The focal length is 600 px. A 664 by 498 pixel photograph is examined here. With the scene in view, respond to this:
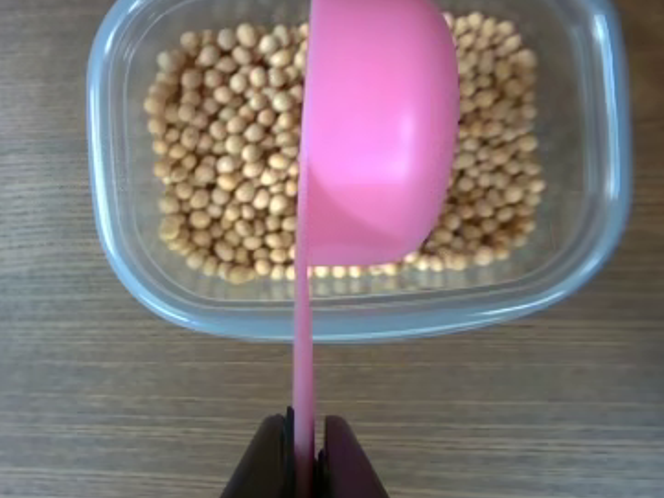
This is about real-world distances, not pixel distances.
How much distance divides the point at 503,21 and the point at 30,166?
19.8cm

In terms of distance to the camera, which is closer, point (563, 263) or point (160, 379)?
point (563, 263)

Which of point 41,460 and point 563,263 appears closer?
point 563,263

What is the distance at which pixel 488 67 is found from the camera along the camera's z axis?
8.19 inches

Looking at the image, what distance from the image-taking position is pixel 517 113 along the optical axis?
21.1cm

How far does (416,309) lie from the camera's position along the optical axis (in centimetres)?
18.4

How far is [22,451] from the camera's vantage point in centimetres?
25.5

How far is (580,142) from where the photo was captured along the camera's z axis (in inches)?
7.45

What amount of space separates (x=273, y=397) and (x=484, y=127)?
13.9cm

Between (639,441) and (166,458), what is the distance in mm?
199

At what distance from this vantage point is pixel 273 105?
209mm

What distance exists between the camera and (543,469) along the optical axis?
256 mm

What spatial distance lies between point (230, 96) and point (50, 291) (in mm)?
120

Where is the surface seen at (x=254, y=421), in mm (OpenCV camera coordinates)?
(-33, 73, 255)

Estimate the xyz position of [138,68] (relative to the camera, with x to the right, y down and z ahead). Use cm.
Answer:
(-6.1, -5.7, 18.4)

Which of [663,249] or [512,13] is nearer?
[512,13]

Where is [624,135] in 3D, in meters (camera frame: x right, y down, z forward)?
(0.085, -0.033, 0.175)

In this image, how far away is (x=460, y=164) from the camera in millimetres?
214

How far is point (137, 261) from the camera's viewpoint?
17.8 cm

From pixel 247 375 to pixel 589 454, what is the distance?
0.147m
